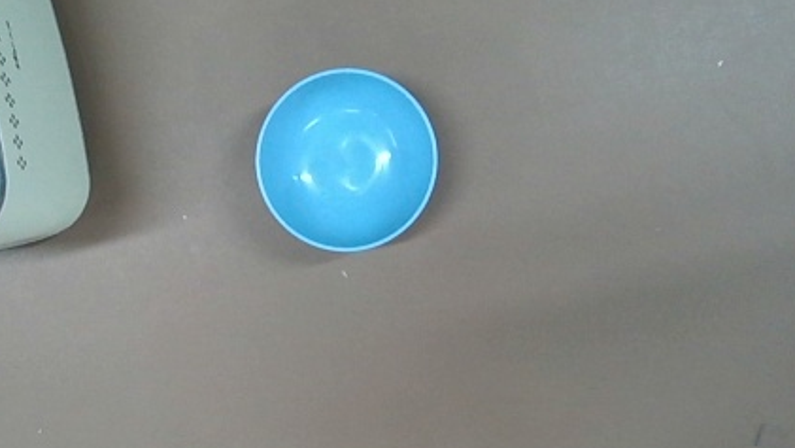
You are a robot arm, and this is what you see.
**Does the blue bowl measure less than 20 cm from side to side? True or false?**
True.

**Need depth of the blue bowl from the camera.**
57.6 cm.

